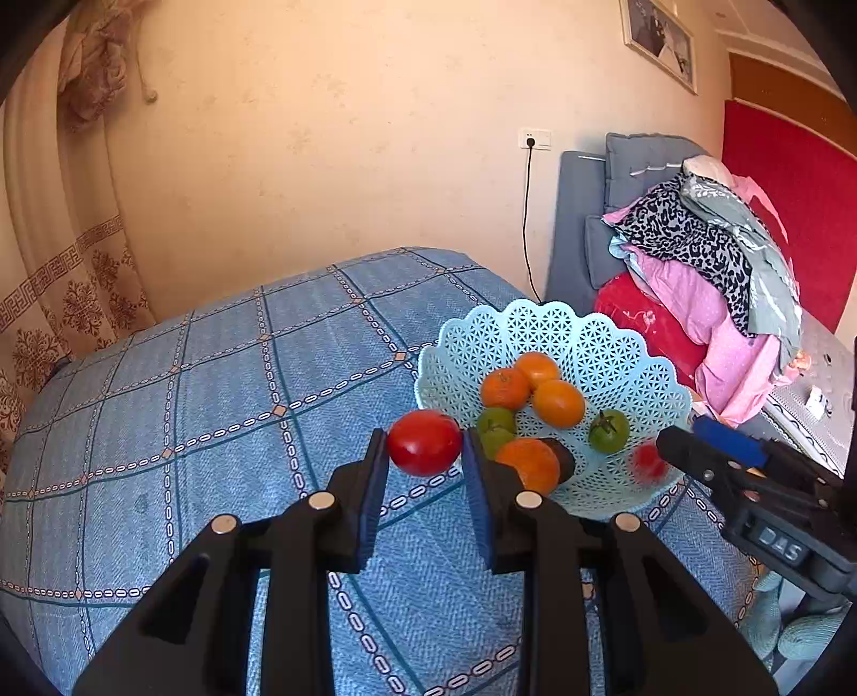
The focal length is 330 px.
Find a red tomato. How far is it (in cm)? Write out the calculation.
Location: (423, 440)
Opposite edges: (386, 443), (461, 443)
Size in pixels = 461 - 386 = 75 px
Physical size ~ 2.7 cm
Depth = focal length * physical size / size in pixels = 330 * 2.7 / 75 = 11.9 cm
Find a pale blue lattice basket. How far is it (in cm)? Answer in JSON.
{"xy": [605, 361], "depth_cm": 27.7}
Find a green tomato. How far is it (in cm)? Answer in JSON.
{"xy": [608, 431], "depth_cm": 21.0}
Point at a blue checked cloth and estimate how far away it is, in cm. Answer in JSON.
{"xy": [236, 405], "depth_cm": 28.0}
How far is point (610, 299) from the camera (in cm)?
124.3
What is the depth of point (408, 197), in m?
1.073
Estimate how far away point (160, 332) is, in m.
0.389
